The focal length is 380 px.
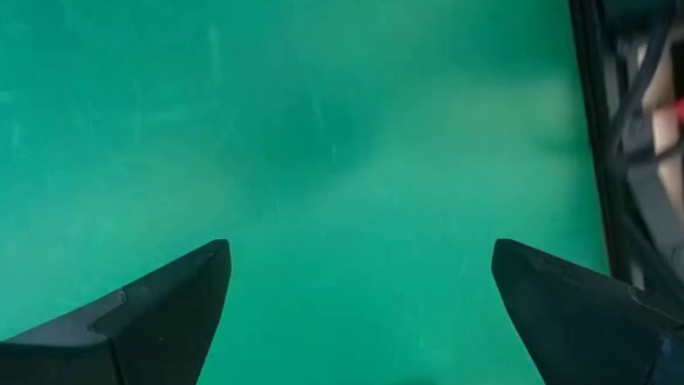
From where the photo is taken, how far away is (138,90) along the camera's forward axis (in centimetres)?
22.4

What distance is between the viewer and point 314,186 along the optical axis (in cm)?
24.5

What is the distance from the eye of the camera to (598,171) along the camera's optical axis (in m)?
0.250

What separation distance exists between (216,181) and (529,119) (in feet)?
0.656

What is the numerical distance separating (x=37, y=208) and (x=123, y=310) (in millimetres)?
237

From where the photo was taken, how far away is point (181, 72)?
223 millimetres

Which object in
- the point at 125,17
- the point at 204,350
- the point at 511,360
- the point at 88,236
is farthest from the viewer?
the point at 511,360

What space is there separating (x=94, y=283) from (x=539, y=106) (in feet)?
1.028

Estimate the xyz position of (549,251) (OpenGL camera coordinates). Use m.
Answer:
(0.143, -0.041, -0.266)

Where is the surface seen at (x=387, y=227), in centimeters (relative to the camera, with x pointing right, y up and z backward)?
(3.0, -2.3, -25.5)

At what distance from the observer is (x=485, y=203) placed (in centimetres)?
25.4

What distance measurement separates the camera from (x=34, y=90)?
0.221 m

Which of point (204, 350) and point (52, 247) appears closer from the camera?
point (204, 350)

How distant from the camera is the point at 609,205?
0.824 ft

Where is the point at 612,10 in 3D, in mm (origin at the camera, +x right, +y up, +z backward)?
(142, 95, -202)

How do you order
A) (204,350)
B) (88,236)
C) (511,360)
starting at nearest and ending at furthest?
(204,350) → (88,236) → (511,360)

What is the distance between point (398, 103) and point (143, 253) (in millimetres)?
193

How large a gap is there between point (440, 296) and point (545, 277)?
19.5 cm

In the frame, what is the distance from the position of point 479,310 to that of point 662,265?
111 millimetres

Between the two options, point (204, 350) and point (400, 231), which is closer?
point (204, 350)

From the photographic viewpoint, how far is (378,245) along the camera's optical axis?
258 millimetres

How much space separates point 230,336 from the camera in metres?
0.272

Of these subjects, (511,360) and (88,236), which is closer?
(88,236)
